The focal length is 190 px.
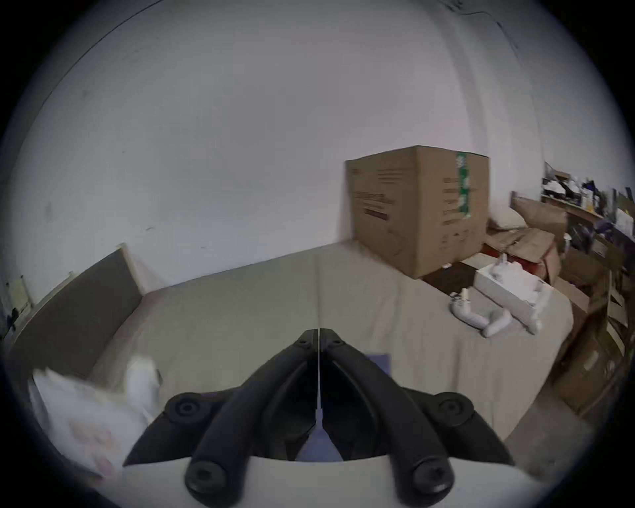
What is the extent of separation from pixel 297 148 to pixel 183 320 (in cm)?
102.3

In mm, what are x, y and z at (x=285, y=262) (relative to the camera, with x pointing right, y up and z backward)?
(-178, -43, -1031)

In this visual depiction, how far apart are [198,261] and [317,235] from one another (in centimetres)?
74.5

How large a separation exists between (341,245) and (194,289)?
2.910 feet

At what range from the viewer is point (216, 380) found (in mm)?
373

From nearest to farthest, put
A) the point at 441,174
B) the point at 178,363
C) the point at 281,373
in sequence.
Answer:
the point at 281,373 → the point at 178,363 → the point at 441,174

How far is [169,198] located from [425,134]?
1.770 metres

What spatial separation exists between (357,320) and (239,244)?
0.801m

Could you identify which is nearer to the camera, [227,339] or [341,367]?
[341,367]

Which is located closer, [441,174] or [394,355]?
[394,355]

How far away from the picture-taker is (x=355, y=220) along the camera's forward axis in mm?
1121

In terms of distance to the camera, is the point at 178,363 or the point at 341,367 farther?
the point at 178,363

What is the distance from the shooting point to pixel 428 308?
51.0cm

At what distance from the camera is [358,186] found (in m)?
0.967

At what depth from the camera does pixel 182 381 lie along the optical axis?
35.5 cm

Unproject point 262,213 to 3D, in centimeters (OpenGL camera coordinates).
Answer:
(-30.8, 22.9, -101.5)

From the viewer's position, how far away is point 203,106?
698mm

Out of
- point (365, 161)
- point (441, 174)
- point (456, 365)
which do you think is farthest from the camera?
point (365, 161)

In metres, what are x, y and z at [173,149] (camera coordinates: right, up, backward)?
(-0.804, 0.584, -0.738)

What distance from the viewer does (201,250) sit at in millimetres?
978

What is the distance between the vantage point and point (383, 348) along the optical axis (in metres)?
0.417

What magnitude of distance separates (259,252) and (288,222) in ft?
0.815

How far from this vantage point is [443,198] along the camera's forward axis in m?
0.577
